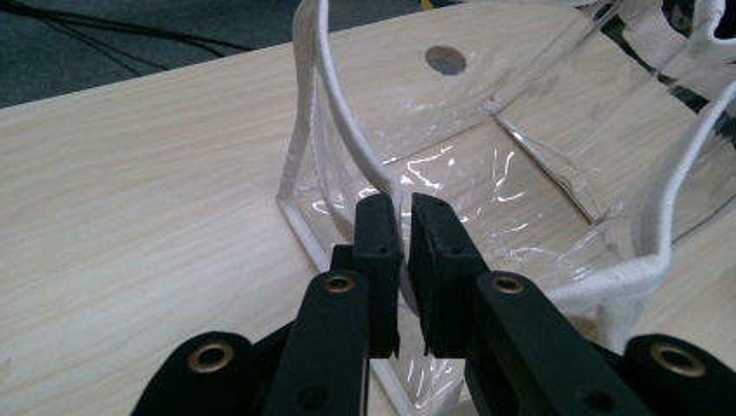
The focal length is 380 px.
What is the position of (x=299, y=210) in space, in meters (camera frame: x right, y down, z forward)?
(-0.056, 0.002, 0.309)

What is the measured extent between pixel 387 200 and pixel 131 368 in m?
0.23

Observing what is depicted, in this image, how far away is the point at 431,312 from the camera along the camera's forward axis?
83 millimetres

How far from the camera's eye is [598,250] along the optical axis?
339 mm

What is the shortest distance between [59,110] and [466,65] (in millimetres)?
403

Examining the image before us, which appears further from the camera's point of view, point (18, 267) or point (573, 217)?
point (573, 217)

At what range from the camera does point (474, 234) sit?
12.86 inches

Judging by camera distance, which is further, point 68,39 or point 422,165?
point 68,39

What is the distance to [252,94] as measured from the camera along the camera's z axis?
1.193 feet

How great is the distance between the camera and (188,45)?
124.7cm

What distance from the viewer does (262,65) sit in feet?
1.26

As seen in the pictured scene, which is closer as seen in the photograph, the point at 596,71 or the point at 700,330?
the point at 700,330

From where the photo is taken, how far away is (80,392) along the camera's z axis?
230 mm

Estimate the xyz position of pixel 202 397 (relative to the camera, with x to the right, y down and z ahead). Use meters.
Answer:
(-0.023, 0.027, 0.052)

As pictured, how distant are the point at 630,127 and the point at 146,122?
504 mm

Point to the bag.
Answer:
(348, 122)

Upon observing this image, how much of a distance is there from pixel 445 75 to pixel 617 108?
0.687 ft

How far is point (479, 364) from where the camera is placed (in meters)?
0.07
